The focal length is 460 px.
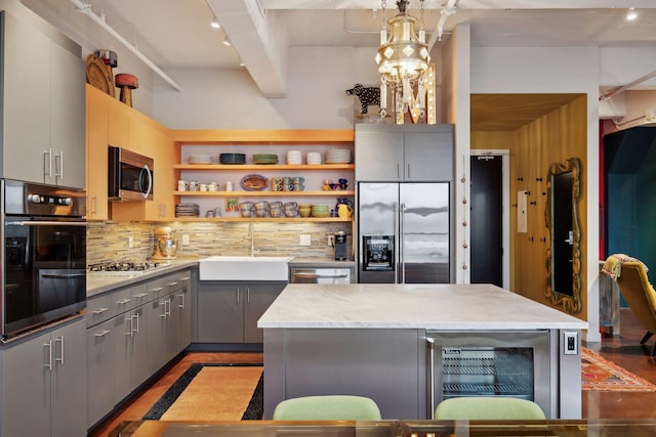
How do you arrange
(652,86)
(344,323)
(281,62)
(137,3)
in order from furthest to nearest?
(652,86), (281,62), (137,3), (344,323)

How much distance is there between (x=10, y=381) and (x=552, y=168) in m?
5.99

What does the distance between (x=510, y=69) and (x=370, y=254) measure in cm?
264

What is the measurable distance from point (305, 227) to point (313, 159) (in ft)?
2.71

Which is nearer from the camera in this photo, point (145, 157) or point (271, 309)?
point (271, 309)

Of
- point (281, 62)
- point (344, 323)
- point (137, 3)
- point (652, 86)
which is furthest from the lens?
point (652, 86)

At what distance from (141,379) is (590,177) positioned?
499 cm

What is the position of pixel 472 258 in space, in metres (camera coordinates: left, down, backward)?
(-2.28, 0.63, -7.36)

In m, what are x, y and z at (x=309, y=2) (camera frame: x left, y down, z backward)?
(0.14, -1.55, -3.32)

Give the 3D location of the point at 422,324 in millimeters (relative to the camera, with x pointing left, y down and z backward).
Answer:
(-430, 483, -2107)

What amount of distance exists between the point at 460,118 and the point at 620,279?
2.45 meters

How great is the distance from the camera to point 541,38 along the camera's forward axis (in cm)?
500

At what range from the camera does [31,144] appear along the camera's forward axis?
2.27 meters

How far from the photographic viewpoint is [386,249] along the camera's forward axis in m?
4.81

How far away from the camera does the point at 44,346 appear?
2338 millimetres

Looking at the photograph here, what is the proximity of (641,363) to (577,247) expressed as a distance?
4.58 ft

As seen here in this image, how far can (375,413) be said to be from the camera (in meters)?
1.48

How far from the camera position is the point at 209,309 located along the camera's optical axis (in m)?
4.85

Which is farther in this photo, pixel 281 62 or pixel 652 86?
pixel 652 86

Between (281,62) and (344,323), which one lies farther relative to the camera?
(281,62)

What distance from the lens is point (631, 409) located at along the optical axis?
11.0 ft

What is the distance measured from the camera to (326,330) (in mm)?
2170

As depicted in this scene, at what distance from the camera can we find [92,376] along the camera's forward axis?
290 cm
